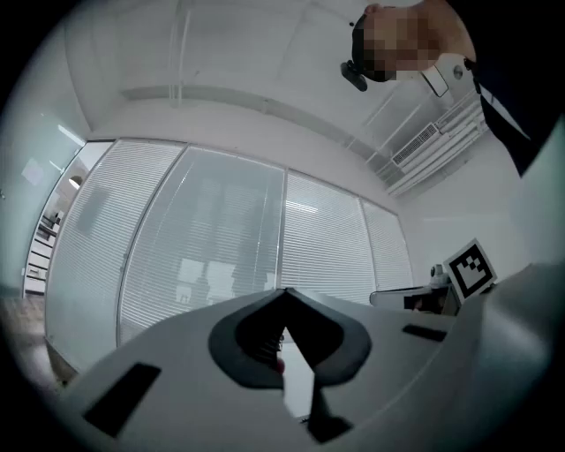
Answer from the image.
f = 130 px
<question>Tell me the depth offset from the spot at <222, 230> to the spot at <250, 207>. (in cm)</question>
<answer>13</answer>
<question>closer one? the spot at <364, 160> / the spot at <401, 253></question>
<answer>spot at <401, 253></answer>
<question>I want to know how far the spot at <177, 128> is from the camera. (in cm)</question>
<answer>95</answer>
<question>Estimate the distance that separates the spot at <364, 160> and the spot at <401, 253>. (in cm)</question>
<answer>171</answer>
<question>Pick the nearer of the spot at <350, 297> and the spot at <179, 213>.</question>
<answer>spot at <179, 213></answer>
